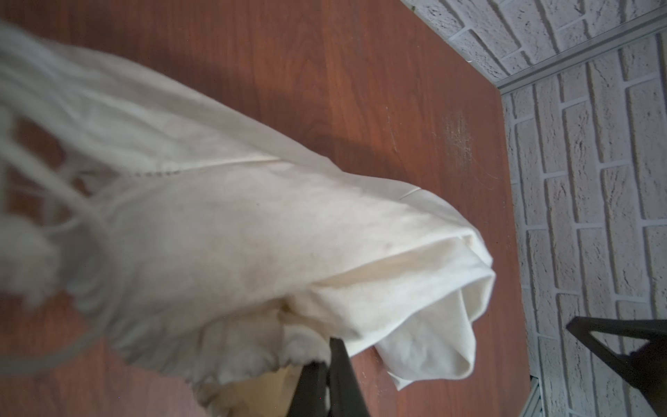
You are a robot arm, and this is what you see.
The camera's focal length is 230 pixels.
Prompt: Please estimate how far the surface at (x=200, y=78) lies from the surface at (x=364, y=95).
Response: 17.2 centimeters

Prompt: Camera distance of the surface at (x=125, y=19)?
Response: 13.7 centimeters

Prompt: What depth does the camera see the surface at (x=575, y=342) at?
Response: 54.4 centimeters

